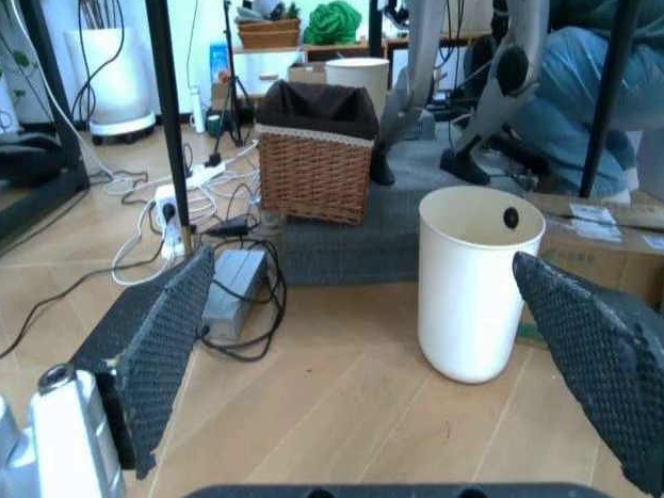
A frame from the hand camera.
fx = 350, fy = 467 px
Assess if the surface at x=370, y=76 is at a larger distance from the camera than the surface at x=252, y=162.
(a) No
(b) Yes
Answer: (a)
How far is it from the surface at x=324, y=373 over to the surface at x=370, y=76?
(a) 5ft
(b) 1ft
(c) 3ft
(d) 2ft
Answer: (c)
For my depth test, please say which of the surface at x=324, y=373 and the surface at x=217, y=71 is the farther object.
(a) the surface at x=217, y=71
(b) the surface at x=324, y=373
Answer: (a)
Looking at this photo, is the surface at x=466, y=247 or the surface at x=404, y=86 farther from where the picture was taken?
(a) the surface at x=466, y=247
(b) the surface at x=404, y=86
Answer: (b)
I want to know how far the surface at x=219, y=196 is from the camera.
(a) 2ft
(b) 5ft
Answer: (b)
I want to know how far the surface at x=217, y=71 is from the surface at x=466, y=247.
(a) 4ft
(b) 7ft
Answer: (b)
